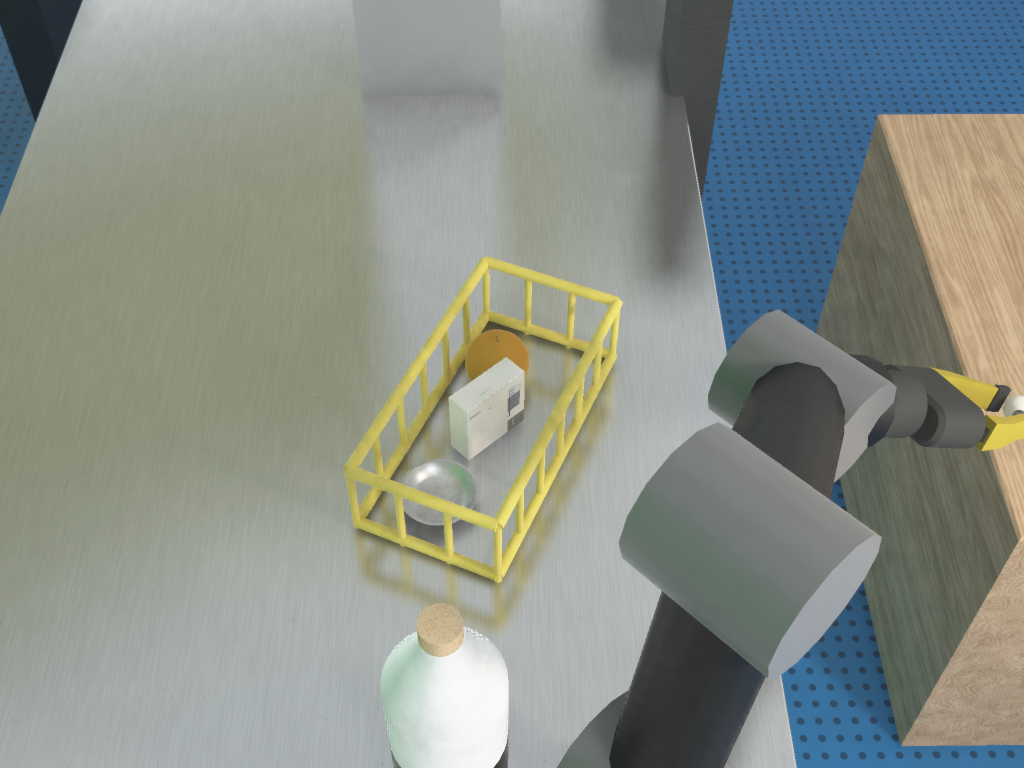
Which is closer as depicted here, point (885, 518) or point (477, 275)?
point (477, 275)

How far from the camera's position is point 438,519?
1207mm

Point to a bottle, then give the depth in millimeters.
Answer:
(446,696), 805 millimeters

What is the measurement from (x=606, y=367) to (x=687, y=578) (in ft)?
2.063

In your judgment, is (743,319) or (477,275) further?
(743,319)

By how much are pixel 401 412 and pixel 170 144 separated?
60.2 centimetres

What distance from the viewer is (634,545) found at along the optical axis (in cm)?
73.3

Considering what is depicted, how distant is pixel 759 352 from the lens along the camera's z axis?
1.004 m

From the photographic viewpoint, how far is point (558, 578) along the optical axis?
1.169 meters

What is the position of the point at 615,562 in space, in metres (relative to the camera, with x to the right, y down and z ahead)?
(0.099, 0.171, 1.181)

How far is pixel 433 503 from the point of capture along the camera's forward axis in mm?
1110

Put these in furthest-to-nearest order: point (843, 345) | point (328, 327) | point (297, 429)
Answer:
1. point (843, 345)
2. point (328, 327)
3. point (297, 429)

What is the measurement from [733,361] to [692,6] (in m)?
0.711

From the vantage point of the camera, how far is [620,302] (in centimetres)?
127.6

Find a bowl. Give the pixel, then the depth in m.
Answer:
(441, 484), 1.235 m

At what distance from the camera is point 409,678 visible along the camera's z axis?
31.95 inches

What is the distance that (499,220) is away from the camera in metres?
1.496

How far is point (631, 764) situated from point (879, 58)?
104.07 inches

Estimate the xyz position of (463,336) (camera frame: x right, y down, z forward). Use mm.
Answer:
(-53, -52, 1341)
